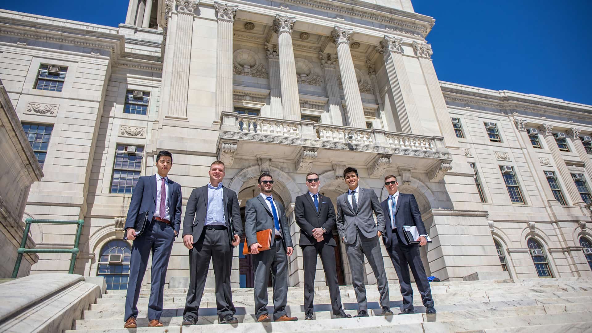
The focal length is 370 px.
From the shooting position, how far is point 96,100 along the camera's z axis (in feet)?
62.4

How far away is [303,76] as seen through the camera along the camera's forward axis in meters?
21.7

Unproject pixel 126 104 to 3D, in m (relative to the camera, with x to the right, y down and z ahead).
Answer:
(-9.35, -3.40, 20.59)

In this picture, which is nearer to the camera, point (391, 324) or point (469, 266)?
point (391, 324)

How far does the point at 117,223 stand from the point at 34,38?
11402mm

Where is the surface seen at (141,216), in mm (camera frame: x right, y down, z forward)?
(-2361, 764, 5707)

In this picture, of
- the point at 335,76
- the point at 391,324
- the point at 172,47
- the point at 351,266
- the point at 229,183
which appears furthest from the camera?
the point at 335,76

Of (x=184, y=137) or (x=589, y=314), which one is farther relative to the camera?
(x=184, y=137)

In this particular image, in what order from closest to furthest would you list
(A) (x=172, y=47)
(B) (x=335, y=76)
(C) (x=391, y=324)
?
1. (C) (x=391, y=324)
2. (A) (x=172, y=47)
3. (B) (x=335, y=76)

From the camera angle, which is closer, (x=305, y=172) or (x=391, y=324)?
(x=391, y=324)

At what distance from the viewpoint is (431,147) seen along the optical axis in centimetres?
1658

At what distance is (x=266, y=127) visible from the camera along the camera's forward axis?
1505cm

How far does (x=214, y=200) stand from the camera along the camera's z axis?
623cm

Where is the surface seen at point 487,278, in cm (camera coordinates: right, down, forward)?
(708, 416, 1382)

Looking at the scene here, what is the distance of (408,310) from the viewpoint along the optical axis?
20.4 feet

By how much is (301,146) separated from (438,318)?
949cm

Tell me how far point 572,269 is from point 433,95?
48.2 feet

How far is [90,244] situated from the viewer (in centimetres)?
1647

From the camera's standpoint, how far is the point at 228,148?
1366cm

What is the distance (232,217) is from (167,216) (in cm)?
102

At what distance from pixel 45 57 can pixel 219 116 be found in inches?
449

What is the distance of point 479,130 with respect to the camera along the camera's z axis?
2712 cm

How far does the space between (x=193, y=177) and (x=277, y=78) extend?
894 centimetres
